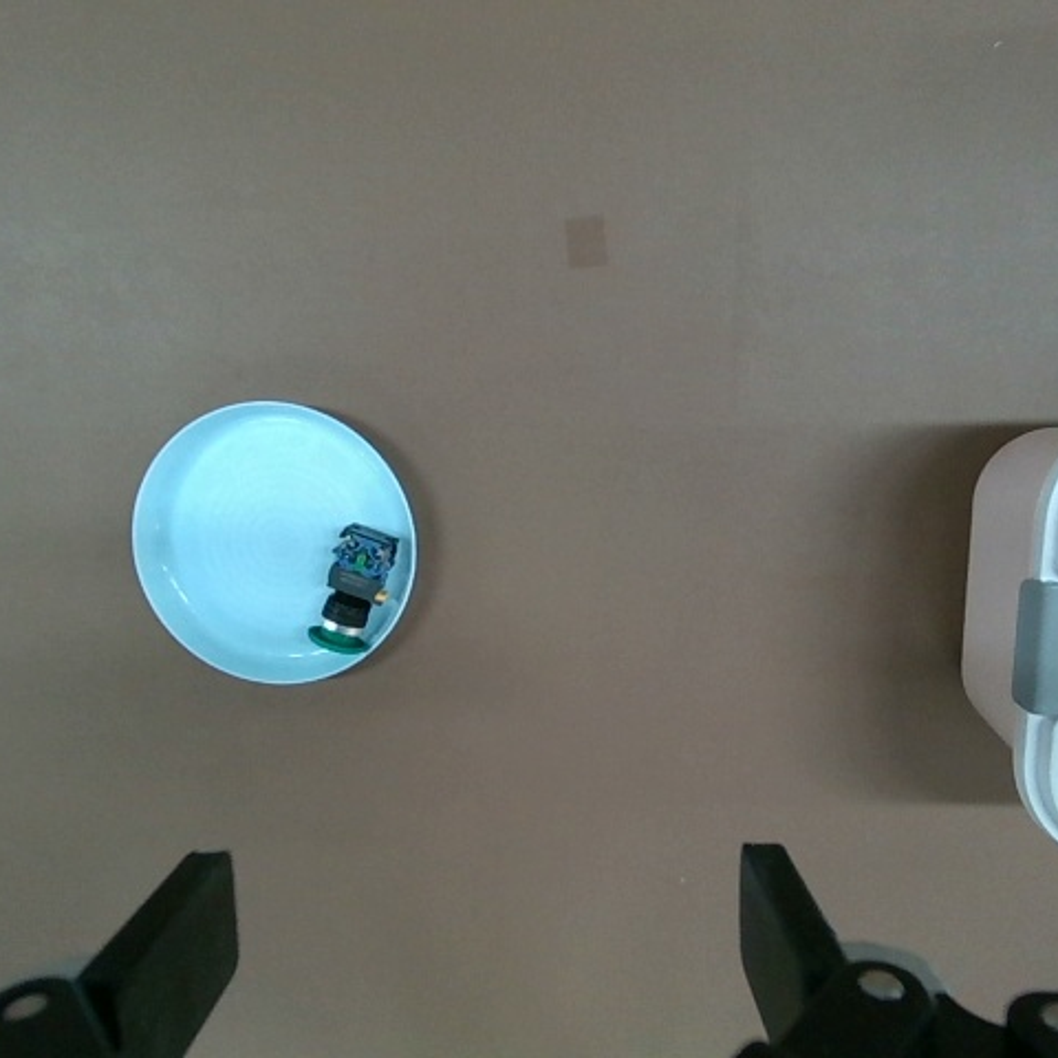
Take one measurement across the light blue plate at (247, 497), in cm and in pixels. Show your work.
Real size ≈ 18.2 cm
Edge pixels: (274, 404), (274, 682)
Size in pixels = 682 − 404 = 278 px
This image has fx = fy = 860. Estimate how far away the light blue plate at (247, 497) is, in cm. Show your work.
Distance from the camera = focal length × real size / size in pixels = 860 × 18.2 / 278 = 56.3 cm
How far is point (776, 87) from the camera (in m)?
0.505
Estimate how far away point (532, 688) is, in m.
0.575
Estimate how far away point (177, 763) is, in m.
0.596
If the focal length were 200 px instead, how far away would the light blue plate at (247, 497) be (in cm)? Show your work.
Distance from the camera = focal length × real size / size in pixels = 200 × 18.2 / 278 = 13.1 cm
